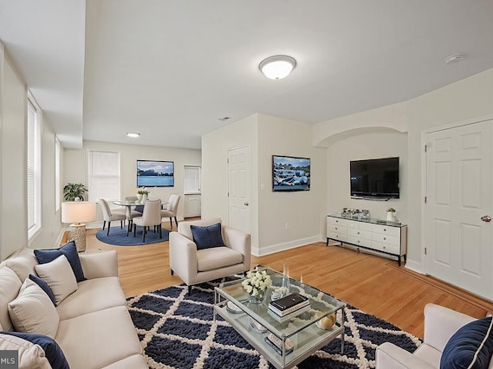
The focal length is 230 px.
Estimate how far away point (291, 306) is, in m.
1.728
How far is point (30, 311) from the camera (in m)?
1.217
